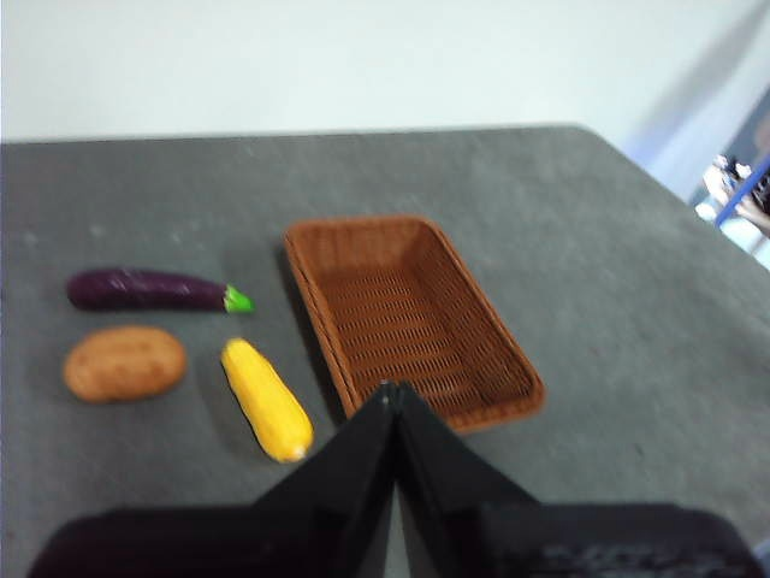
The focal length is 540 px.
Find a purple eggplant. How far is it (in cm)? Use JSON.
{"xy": [113, 289], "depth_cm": 52.0}
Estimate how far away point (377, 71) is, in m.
0.85
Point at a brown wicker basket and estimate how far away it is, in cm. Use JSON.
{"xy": [400, 310], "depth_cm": 63.0}
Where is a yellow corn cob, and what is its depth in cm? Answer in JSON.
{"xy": [282, 426], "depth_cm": 44.8}
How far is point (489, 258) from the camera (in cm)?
73.7
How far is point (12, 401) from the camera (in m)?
0.45
